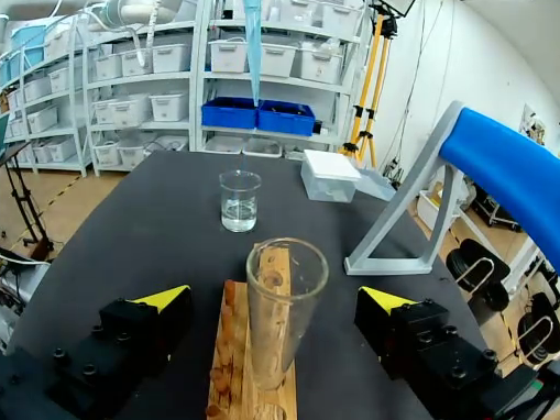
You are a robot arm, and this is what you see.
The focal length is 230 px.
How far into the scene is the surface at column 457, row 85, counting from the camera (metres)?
1.824 metres.
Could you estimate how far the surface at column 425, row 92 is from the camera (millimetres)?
1934 millimetres.
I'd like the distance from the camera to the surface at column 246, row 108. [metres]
1.887 metres.
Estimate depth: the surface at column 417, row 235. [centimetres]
42.8 centimetres.
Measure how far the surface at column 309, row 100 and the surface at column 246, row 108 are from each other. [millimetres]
613 millimetres.
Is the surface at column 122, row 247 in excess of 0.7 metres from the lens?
Nope.
